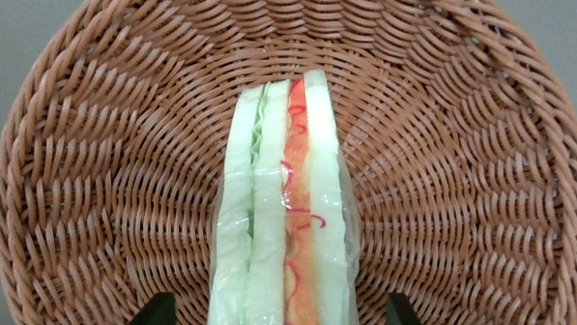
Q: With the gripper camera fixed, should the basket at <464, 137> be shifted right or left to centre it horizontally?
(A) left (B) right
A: (A) left
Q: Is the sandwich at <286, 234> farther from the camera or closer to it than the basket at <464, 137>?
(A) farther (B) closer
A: (B) closer
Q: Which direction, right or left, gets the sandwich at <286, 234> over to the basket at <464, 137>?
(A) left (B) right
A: (B) right
